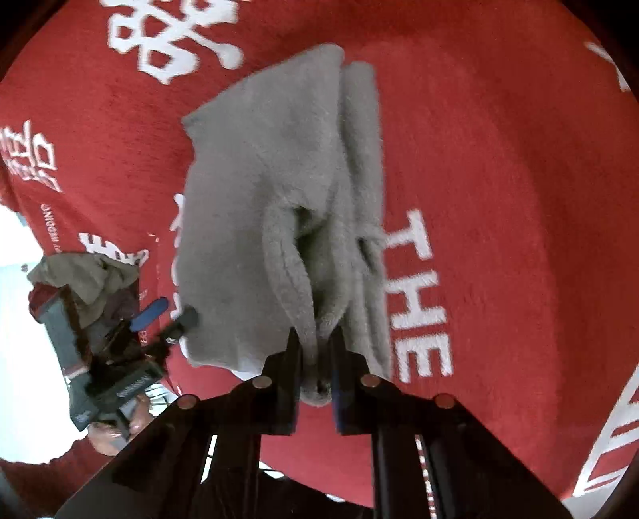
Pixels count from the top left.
Need to know if point (344,411) is further from the camera than point (385,373). (yes/no) No
How far apart, point to point, are point (337,201) and the garment near (271,167)? Roughly is fine. Tell me briefly. Around 2 in, point to point.
Please tell me the depth of the garment near (271,167) as seen from the camera. Roughly is fine. Tell me briefly. Roughly 6 in.
Let me know the depth of point (193,111). Roughly is fine. Tell me briefly. 9 in, roughly.
